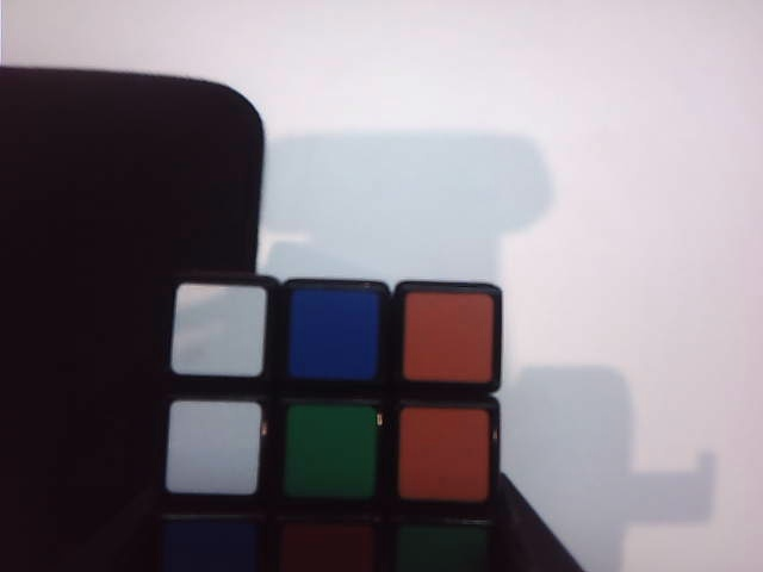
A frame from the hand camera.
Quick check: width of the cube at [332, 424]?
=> 1.6 cm.
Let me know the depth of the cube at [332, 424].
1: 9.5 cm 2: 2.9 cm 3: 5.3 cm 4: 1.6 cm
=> 1
